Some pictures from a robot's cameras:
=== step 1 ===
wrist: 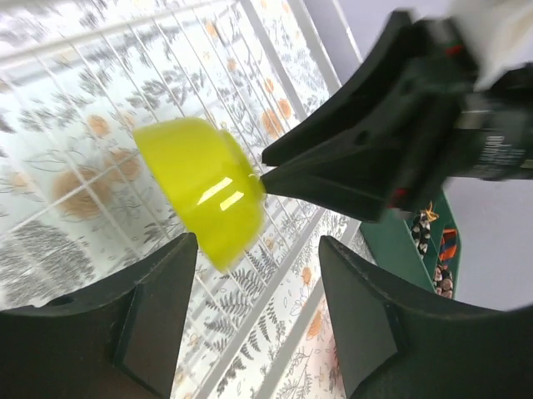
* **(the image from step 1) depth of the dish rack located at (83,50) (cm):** 27.4
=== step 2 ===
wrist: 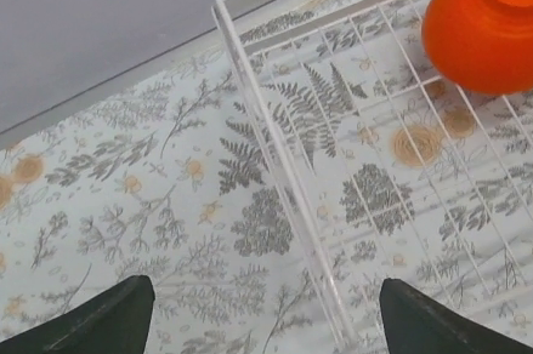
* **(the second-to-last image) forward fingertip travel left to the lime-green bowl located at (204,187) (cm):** 3.8
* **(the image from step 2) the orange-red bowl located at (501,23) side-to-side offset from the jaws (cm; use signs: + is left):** -15.9
